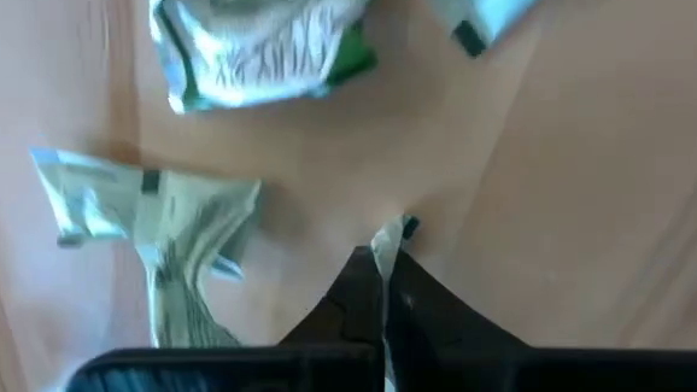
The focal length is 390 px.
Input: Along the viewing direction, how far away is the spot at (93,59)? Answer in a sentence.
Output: The distance from the camera to the spot at (93,59) is 3.7 inches.
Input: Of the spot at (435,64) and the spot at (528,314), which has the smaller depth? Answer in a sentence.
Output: Measured from the camera, the closer of the spot at (435,64) and the spot at (528,314) is the spot at (435,64).
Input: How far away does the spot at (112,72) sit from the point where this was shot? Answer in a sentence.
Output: Measured from the camera, the spot at (112,72) is 3.8 inches away.
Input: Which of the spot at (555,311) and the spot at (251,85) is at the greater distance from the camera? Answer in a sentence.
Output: In terms of distance to the camera, between the spot at (555,311) and the spot at (251,85) the larger belongs to the spot at (555,311).
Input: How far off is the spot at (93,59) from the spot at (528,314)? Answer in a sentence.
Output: The Euclidean distance from the spot at (528,314) to the spot at (93,59) measures 5.2 inches.
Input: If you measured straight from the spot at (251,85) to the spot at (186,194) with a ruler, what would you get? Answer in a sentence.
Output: Taking depth into account, the spot at (251,85) and the spot at (186,194) are 1.5 inches apart.
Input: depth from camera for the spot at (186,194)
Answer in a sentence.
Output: The estimated depth of the spot at (186,194) from the camera is 4.0 inches.
